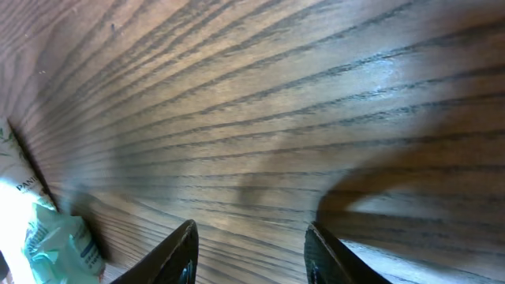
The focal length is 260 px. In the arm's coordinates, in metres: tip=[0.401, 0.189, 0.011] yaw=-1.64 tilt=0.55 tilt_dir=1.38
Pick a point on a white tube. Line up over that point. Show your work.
White tube: at (18, 177)
Where the gripper would land: (273, 208)
Offset right in the image ≈ -0.274 m
Offset up in the image ≈ -0.060 m, ignoring height (the point only appears above the landing spot because of the viewpoint)
Image right, in the arm's axes = (cos(yaw), sin(yaw)) = (cos(-1.64), sin(-1.64)) = (-0.069, -0.998)
Image up, in the arm's axes = (-sin(yaw), cos(yaw)) = (0.998, -0.069)
Move = offset right × image right + offset up × image up = -0.274 × (-0.069, -0.998) + (-0.060) × (0.998, -0.069) = (-0.041, 0.278) m
Target = tip + move = (0.401, 0.189) + (-0.041, 0.278) = (0.360, 0.467) m
Length of the move = √((-0.041)² + 0.278²) = 0.281 m
Lined up before moving (within 0.02 m)? 0.281 ≥ 0.02, so no
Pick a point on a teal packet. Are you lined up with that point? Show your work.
Teal packet: at (60, 249)
Where the gripper would land: (273, 208)
Offset right in the image ≈ -0.172 m
Offset up in the image ≈ -0.088 m
Image right, in the arm's axes = (cos(yaw), sin(yaw)) = (cos(-1.64), sin(-1.64)) = (-0.069, -0.998)
Image up, in the arm's axes = (-sin(yaw), cos(yaw)) = (0.998, -0.069)
Move = offset right × image right + offset up × image up = -0.172 × (-0.069, -0.998) + (-0.088) × (0.998, -0.069) = (-0.076, 0.178) m
Target = tip + move = (0.401, 0.189) + (-0.076, 0.178) = (0.325, 0.367) m
Length of the move = √((-0.076)² + 0.178²) = 0.194 m
Lined up (within 0.02 m)? 0.194 ≥ 0.02, so no
